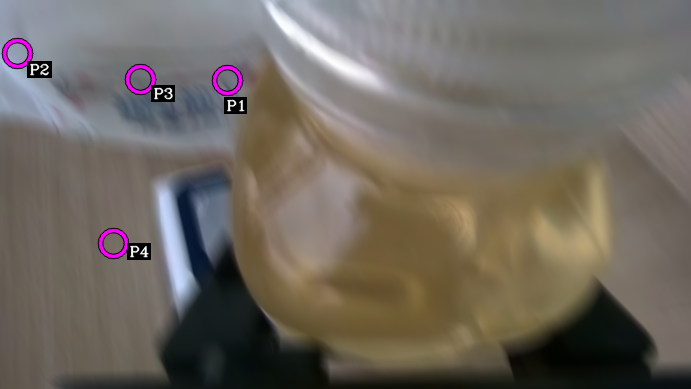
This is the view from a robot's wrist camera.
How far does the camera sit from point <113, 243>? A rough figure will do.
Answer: 0.29 meters from the camera.
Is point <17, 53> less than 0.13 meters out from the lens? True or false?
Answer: false
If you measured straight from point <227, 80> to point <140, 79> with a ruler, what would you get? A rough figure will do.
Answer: My estimate is 0.09 meters.
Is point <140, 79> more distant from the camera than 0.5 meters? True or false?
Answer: false
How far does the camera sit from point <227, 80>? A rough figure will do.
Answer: Maybe 0.42 meters.
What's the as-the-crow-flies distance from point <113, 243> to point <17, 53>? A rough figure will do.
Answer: Estimated: 0.16 meters.
